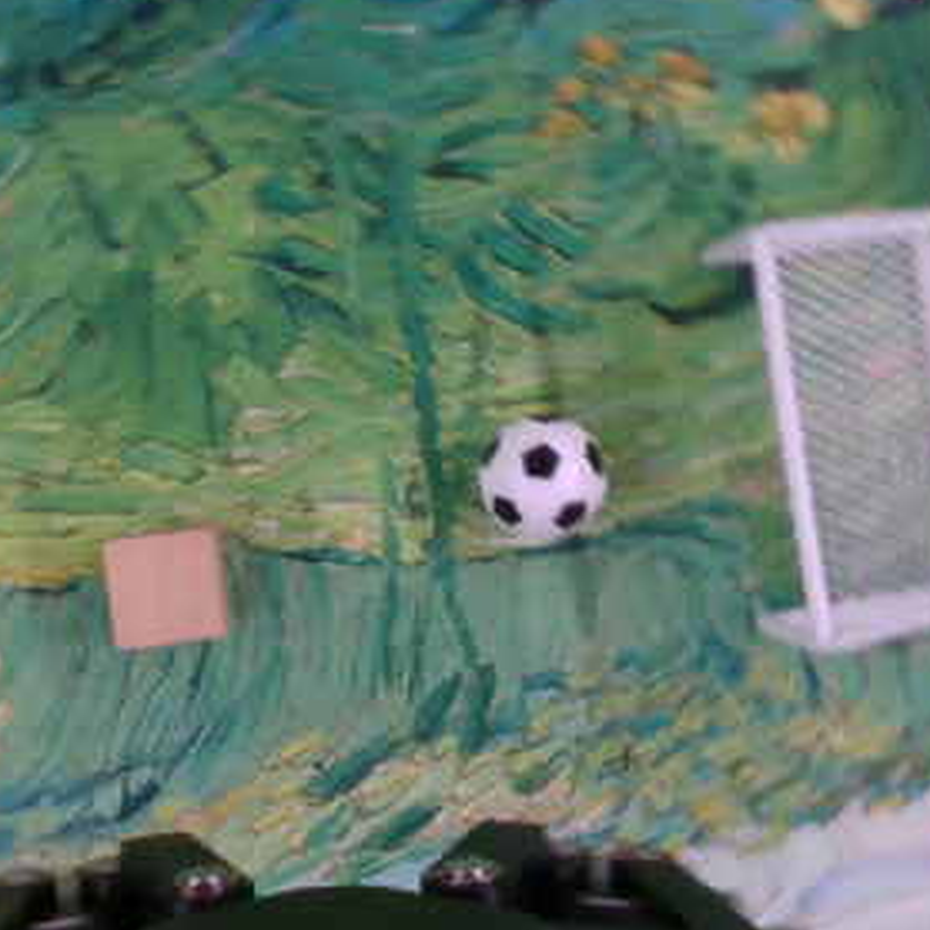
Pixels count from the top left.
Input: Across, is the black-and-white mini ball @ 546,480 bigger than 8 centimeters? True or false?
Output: False
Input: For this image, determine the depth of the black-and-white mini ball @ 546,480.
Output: Its depth is about 41.2 centimeters.
